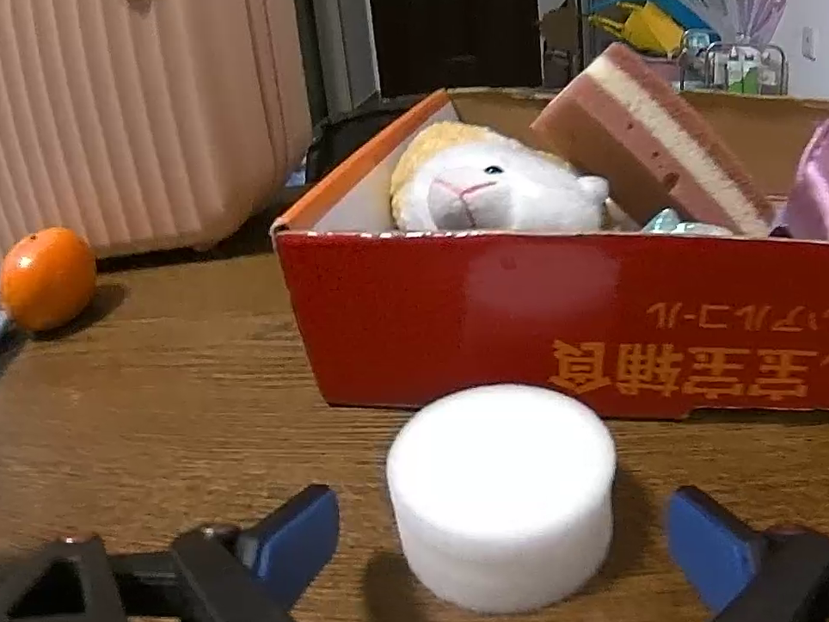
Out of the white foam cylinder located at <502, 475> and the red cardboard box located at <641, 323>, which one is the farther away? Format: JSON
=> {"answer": "red cardboard box"}
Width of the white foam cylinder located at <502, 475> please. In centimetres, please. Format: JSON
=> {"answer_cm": 5}
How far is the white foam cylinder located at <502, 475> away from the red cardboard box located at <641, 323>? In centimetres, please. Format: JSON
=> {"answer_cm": 7}
